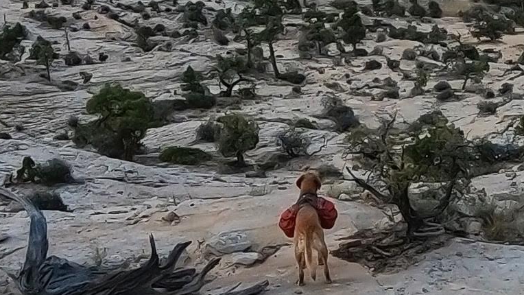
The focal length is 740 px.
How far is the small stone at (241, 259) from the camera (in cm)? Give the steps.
Endpoints: (223, 260), (261, 258)
Actual span: about 38.0 cm
Span in the image = sqrt((261 - 223)^2 + (260 - 258)^2) = 38 px
Distance = focal length * actual span / span in the image = 740 * 38.0 / 38 = 740.0 cm
